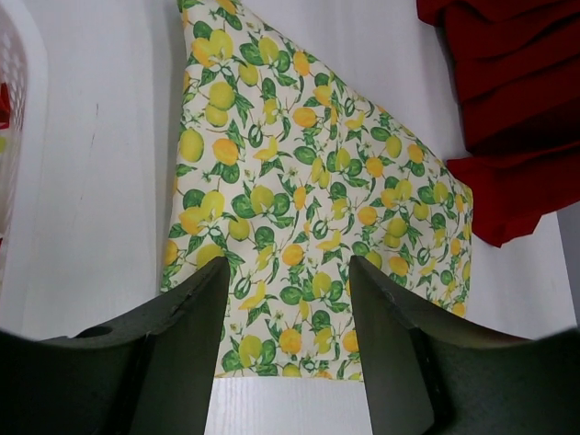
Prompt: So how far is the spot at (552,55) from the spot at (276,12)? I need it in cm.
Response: 35.7 centimeters

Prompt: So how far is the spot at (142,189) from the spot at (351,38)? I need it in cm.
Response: 32.4 centimeters

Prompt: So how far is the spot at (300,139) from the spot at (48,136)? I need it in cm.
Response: 20.0 centimeters

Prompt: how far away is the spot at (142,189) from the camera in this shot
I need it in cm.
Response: 28.1 centimeters

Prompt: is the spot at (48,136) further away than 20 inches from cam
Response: Nope

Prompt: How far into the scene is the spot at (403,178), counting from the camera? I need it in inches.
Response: 15.9 inches

